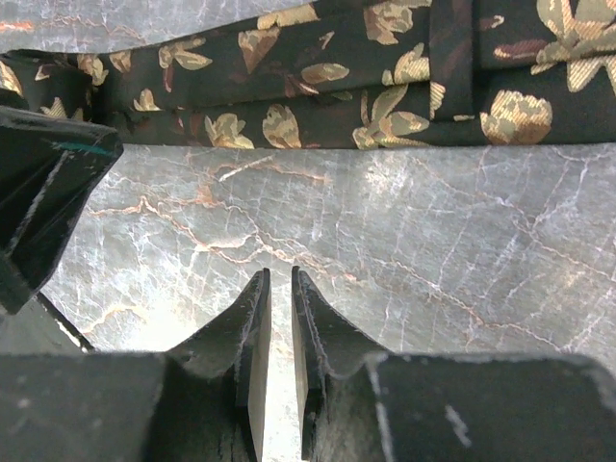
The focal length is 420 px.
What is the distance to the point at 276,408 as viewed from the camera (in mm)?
205

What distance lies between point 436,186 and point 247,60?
9.6 centimetres

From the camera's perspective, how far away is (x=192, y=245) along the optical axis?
0.722 ft

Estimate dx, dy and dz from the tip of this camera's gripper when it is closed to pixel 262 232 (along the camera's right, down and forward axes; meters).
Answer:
(-0.012, -0.017, 0.050)

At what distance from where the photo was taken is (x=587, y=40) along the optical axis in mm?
126

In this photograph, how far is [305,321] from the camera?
97mm

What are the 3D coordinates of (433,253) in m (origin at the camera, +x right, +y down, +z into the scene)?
(0.049, 0.009, 0.165)

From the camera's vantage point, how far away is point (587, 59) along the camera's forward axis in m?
0.13

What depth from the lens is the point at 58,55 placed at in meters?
0.23

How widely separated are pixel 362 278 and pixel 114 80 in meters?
0.17

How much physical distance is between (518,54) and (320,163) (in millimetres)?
82

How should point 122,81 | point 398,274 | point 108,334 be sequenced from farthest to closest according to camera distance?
1. point 108,334
2. point 122,81
3. point 398,274

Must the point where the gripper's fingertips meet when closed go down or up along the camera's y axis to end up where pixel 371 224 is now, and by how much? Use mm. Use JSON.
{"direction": "up", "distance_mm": 20}

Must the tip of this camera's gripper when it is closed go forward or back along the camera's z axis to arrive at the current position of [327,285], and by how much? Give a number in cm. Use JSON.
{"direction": "forward", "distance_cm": 3.7}

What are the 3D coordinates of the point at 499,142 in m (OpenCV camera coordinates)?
(0.065, -0.030, 0.146)

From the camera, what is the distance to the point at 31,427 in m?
0.03

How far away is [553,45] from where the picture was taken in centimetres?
12.9

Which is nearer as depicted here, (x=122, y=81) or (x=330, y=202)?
(x=330, y=202)

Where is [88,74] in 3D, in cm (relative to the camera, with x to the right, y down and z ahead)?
(-11.8, -8.4, 21.6)

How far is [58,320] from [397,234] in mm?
249

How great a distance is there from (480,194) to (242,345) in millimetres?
112

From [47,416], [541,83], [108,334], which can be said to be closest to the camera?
[47,416]

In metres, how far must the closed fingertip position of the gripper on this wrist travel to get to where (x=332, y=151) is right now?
0.06

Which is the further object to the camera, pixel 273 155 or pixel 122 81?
pixel 122 81

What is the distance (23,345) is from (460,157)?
12.97 inches

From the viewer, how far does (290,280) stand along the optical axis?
0.640 feet
